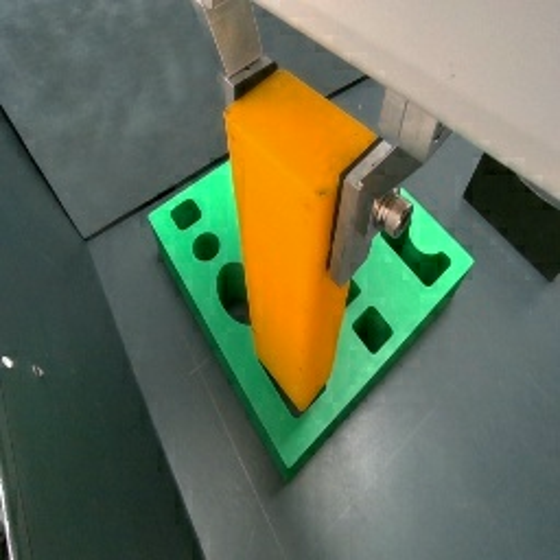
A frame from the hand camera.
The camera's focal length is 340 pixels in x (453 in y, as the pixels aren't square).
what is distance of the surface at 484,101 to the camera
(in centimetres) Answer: roughly 6.4 centimetres
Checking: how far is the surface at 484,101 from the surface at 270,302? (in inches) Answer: roughly 4.9 inches
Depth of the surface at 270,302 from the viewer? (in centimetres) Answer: roughly 17.6 centimetres
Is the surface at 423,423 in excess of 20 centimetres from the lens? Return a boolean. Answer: true
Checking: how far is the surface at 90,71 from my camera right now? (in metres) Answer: roughly 0.375 metres
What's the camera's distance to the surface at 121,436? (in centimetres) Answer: roughly 25.6 centimetres
